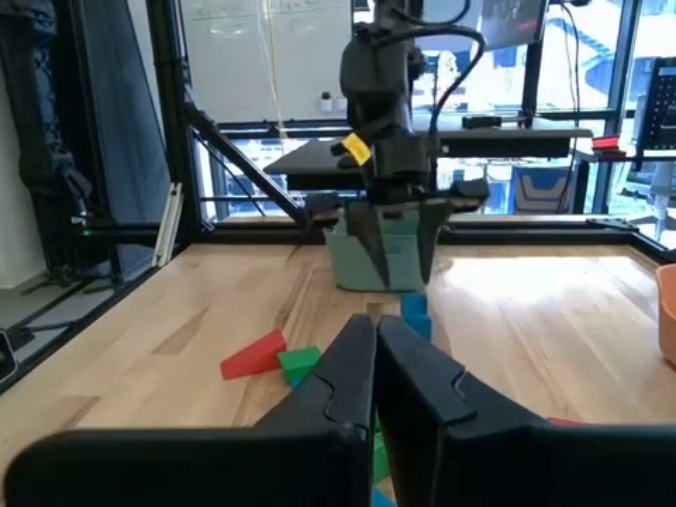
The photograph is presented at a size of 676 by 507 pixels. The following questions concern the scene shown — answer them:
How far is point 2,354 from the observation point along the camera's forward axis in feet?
1.325

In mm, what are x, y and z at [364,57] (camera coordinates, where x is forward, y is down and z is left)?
(411, -176, -23)

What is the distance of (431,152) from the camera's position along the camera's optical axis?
0.418 metres

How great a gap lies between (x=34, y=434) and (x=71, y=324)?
189 millimetres

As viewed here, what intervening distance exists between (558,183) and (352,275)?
3.291 metres

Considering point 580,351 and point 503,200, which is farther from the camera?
point 503,200

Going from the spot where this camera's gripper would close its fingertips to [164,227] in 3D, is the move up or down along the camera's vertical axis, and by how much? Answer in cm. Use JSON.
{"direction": "up", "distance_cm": 6.1}

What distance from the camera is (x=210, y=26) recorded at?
318.4 cm

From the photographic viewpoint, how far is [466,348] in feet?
1.502

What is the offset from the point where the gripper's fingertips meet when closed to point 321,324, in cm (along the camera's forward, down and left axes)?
(40.4, 6.0, 2.8)

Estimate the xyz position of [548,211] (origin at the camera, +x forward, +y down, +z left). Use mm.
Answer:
(3468, -314, -1591)

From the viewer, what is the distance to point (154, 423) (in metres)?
0.364

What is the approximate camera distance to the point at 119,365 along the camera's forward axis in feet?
1.457

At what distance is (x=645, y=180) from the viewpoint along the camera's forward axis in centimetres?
321.7

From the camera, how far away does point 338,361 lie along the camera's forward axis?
3.15 inches

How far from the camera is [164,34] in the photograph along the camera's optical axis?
0.683 m

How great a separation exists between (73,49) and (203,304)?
2344 millimetres

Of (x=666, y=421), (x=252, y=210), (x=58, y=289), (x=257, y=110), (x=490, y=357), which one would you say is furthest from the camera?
(x=257, y=110)

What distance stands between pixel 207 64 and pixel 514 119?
271.9cm

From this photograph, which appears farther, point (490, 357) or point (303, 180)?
point (303, 180)

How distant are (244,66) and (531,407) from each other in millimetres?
3307

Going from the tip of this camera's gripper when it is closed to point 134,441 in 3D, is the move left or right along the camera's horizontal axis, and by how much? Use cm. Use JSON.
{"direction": "left", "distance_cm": 2.6}

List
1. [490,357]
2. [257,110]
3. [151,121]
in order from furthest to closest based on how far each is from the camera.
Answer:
[257,110]
[151,121]
[490,357]

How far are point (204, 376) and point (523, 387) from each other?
0.935 ft

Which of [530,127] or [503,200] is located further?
[503,200]

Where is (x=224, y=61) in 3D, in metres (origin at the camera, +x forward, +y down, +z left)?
(3.239, -1.365, 0.804)

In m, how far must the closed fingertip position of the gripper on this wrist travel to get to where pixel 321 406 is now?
0.047
